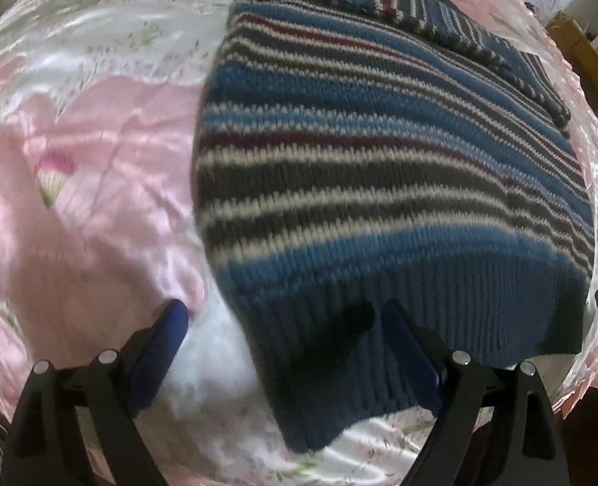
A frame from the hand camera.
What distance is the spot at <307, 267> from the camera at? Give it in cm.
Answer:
Looks like 12.6 centimeters.
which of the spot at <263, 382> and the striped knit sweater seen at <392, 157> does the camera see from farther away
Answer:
The striped knit sweater seen at <392, 157> is the farther one.
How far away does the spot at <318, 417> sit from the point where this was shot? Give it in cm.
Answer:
Maybe 11.4 centimeters.
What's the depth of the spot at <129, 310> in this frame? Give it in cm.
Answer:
It's 10.3 centimeters away.
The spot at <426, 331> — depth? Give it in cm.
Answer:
It's roughly 8.7 centimeters from the lens.
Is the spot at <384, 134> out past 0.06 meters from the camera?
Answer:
Yes.
